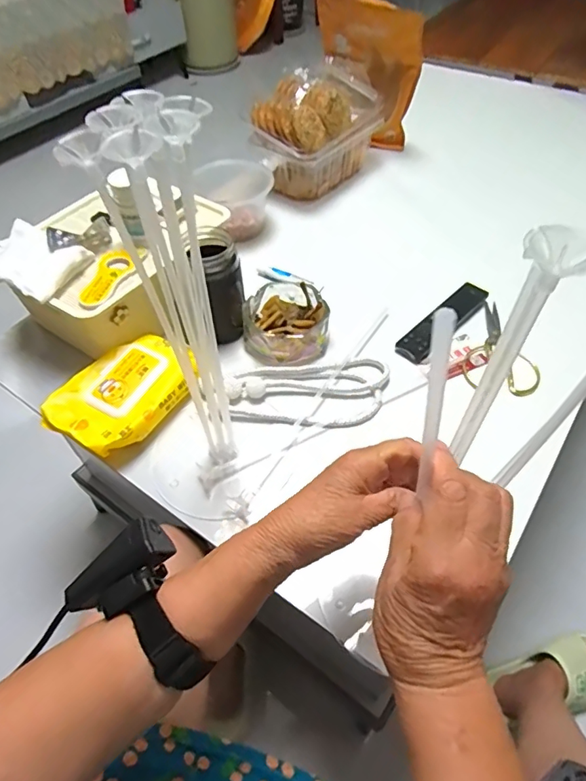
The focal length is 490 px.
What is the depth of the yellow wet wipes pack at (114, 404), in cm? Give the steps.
Edge pixels: (48, 428), (170, 346)
Actual span across the view ≈ 17.7 cm
Span in pixels = √((170 - 48)² + (428 - 346)²) = 147 px
Depth = focal length · actual span / span in pixels = 490 · 17.7 / 147 = 59.0 cm
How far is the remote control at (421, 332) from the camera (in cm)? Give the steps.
Edge pixels: (403, 358), (479, 288)
Actual span across the view ≈ 14.1 cm
Span in pixels = √((479 - 403)² + (358 - 288)²) = 103 px
Depth = focal length · actual span / span in pixels = 490 · 14.1 / 103 = 67.1 cm
